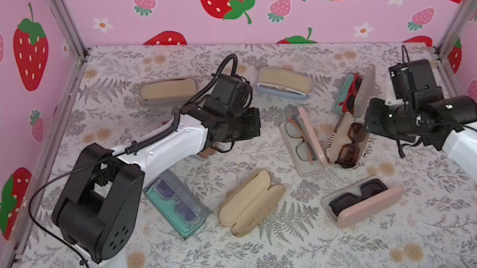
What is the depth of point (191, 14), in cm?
117.7
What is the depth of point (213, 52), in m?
1.24
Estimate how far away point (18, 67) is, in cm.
93.5
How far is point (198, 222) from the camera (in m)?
0.87
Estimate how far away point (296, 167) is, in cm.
96.6
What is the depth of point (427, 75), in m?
0.62
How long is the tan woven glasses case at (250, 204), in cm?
14.4
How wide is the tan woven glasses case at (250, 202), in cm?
9.4
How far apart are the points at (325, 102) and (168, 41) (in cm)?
53.7
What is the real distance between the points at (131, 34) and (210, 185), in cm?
56.6
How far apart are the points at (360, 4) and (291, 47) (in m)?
0.25
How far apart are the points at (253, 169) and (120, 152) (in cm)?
50.0
